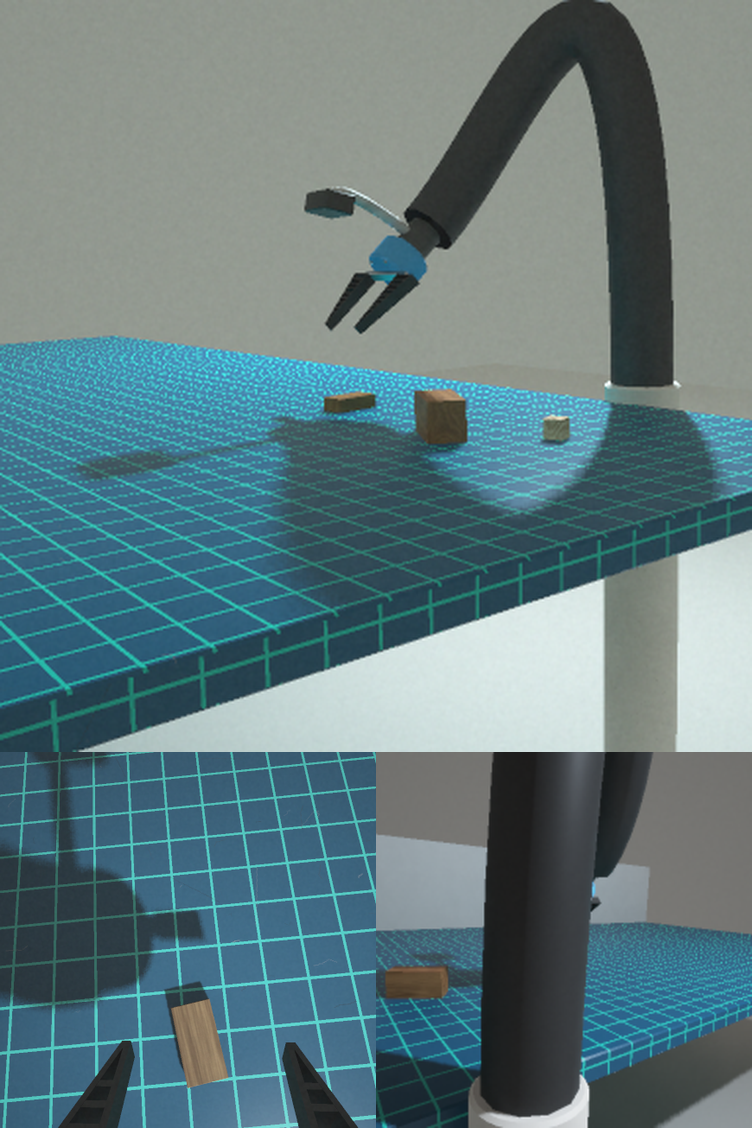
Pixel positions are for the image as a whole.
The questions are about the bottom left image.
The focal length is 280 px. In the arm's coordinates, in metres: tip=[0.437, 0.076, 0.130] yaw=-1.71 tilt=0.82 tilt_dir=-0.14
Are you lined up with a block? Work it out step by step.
Block: at (199, 1043)
Spot straight below the gripper: (207, 1037)
Offset right in the picture ≈ -0.006 m
Offset up in the picture ≈ -0.004 m
Picture right, in the arm's axes = (cos(yaw), sin(yaw)) = (cos(-1.71), sin(-1.71)) = (-0.139, -0.990)
Picture up, in the arm's axes = (-sin(yaw), cos(yaw)) = (0.990, -0.139)
Move = offset right × picture right + offset up × picture up = -0.006 × (-0.139, -0.990) + (-0.004) × (0.990, -0.139) = (-0.003, 0.006) m
New position = tip + move = (0.437, 0.076) + (-0.003, 0.006) = (0.434, 0.082) m
Length of the move = √((-0.003)² + 0.006²) = 0.007 m
Lined up (within 0.02 m)? 0.007 < 0.02, so yes
